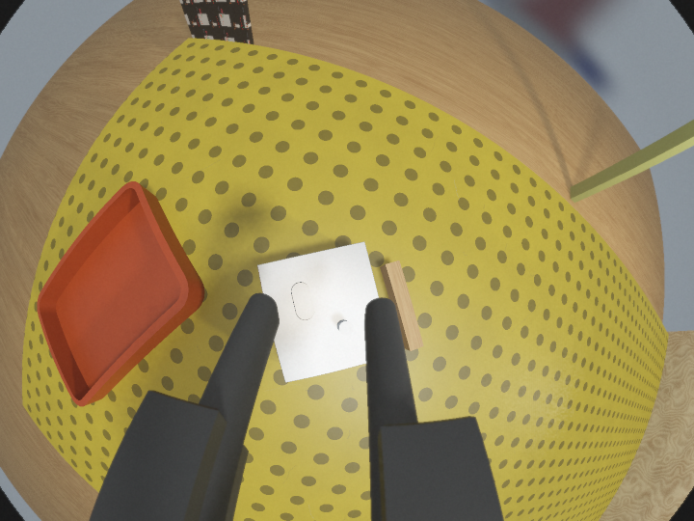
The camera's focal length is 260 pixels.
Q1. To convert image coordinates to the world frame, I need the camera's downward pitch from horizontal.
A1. 78°.

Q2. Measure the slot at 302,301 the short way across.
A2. 1.4 centimetres.

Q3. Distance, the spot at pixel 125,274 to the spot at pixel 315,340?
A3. 21.1 centimetres.

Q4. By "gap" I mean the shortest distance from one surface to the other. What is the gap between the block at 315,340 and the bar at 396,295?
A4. 1.8 centimetres.

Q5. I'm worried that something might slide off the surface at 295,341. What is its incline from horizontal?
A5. 0°.

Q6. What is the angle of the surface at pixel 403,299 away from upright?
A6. 90°.

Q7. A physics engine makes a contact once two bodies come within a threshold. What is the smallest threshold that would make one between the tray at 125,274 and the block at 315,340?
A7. 6.3 centimetres.

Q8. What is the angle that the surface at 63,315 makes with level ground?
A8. 2°.

